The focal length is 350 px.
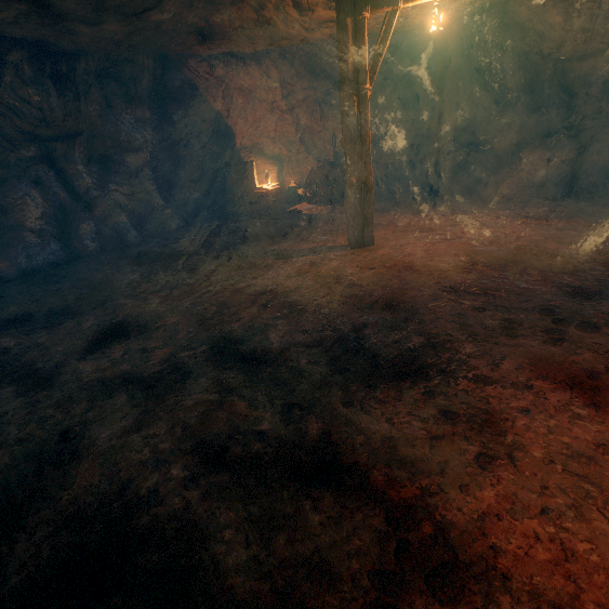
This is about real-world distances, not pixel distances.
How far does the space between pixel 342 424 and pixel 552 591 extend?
1616 millimetres

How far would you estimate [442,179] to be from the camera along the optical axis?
37.5ft

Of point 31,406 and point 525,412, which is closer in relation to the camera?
point 525,412

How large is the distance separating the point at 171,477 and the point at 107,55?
10903 mm

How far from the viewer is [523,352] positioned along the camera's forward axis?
3564 mm

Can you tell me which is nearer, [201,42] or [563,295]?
[563,295]

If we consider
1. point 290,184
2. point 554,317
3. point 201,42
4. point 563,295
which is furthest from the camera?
point 290,184

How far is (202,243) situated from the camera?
31.3 ft

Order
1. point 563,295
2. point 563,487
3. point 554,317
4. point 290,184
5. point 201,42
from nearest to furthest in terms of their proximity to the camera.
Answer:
point 563,487, point 554,317, point 563,295, point 201,42, point 290,184

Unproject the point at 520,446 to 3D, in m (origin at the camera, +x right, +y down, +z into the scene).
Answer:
(1.60, 1.06, 2.60)

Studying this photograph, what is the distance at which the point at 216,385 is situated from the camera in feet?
12.0

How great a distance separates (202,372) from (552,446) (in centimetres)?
331

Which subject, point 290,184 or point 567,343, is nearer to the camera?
point 567,343

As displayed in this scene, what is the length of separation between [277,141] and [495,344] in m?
14.3

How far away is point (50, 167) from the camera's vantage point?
31.9ft

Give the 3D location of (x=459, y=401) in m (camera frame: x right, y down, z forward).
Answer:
(1.36, 0.87, 3.09)

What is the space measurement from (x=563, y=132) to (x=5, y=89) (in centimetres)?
1418

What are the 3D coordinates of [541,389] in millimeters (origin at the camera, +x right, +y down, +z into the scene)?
(2054, 748, 3071)

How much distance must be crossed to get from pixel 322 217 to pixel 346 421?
8370mm

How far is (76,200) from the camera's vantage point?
402 inches

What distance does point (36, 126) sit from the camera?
27.9 ft

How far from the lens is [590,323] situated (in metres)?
3.73

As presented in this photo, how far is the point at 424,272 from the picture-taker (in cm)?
582
